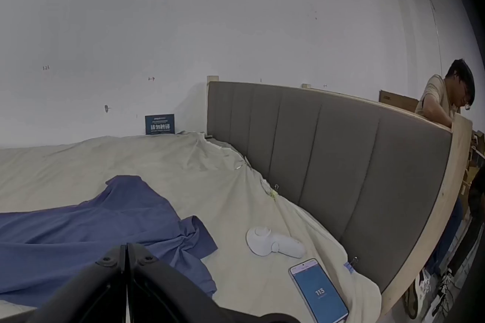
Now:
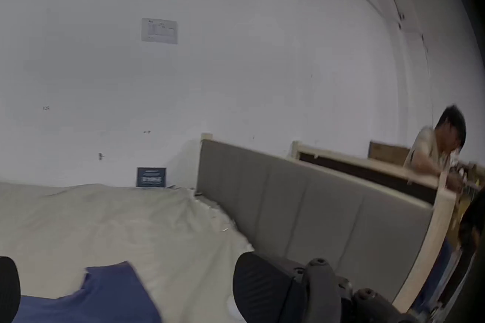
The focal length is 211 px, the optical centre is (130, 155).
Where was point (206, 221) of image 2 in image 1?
[219, 160]
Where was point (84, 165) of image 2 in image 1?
[90, 119]
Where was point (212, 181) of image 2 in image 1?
[222, 123]
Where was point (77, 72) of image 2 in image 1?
[73, 27]
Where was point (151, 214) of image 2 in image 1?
[162, 157]
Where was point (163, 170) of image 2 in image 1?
[171, 117]
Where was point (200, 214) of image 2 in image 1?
[212, 154]
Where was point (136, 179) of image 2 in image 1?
[144, 128]
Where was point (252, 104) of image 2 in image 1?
[256, 46]
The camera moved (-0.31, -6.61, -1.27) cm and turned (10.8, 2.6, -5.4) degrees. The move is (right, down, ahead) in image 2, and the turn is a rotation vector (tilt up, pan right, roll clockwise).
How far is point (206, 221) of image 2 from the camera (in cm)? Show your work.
Match in image 1: (219, 160)
Lens distortion: too large to triangulate
Depth ≈ 75.3 cm
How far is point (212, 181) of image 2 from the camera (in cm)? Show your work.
Match in image 1: (222, 123)
Lens distortion: too large to triangulate
Depth ≈ 95.5 cm
